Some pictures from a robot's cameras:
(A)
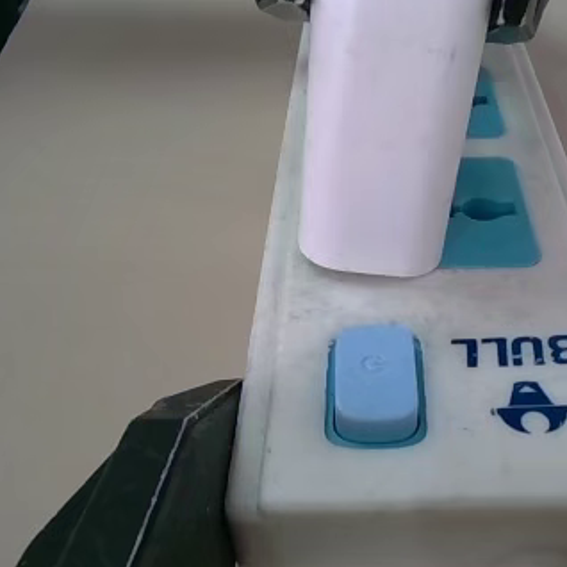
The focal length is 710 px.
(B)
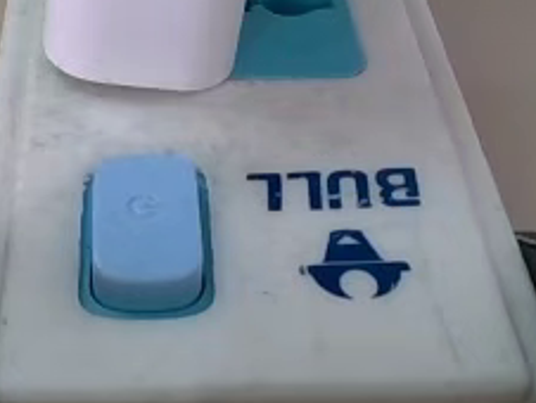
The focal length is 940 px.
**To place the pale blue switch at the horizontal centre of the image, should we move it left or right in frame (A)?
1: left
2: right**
1: left

